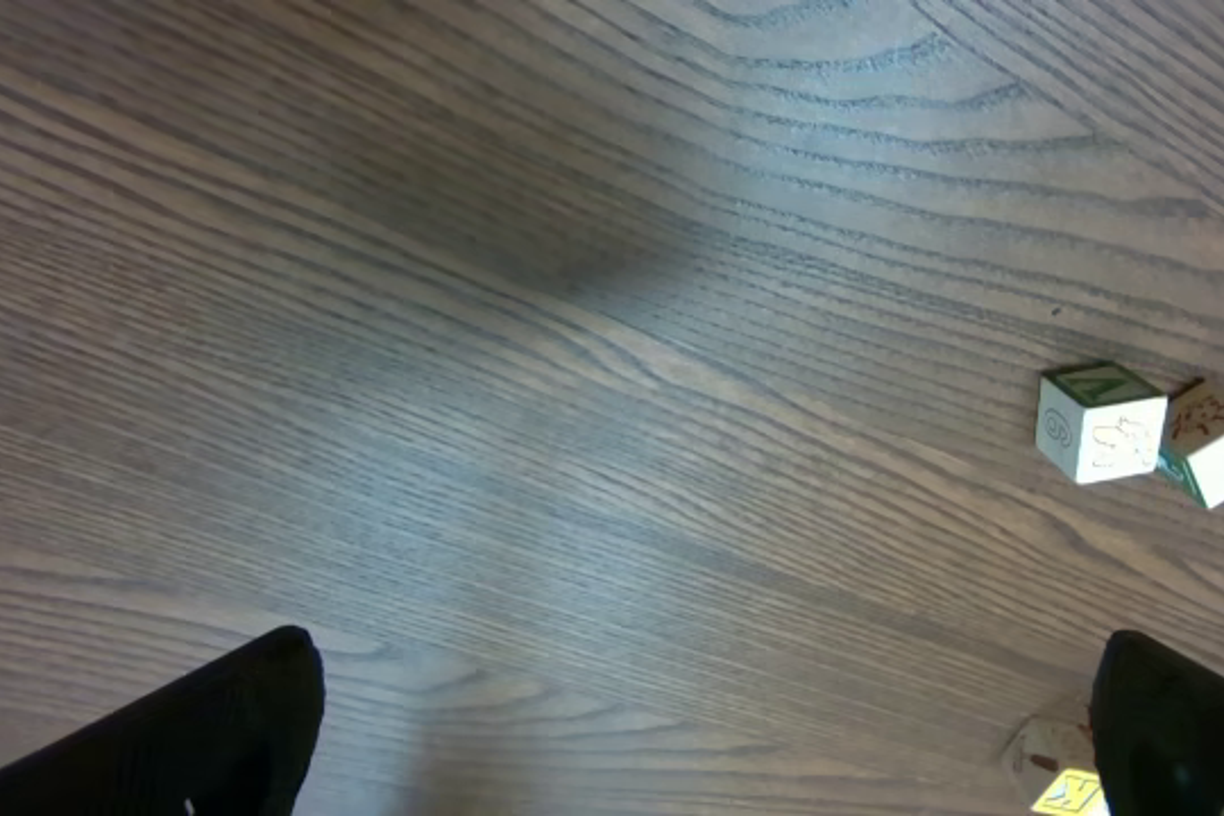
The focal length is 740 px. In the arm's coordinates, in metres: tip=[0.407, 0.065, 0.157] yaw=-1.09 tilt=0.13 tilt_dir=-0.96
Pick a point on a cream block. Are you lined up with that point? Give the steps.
Cream block: pixel (1100, 425)
Spot straight below the gripper: (634, 302)
Gap right in the picture ≈ 0.154 m
Gap up in the picture ≈ -0.038 m
Picture right, in the arm's axes = (cos(yaw), sin(yaw)) = (cos(-1.09), sin(-1.09)) = (0.462, -0.887)
Picture up, in the arm's axes = (-sin(yaw), cos(yaw)) = (0.887, 0.462)
Move = gap right · picture right + gap up · picture up = 0.154 · (0.462, -0.887) + (-0.038) · (0.887, 0.462) = (0.037, -0.154) m
New position = tip + move = (0.407, 0.065) + (0.037, -0.154) = (0.444, -0.089) m
Distance to move = √(0.037² + (-0.154)²) = 0.158 m
Lined up (within 0.02 m)? 0.158 ≥ 0.02, so no
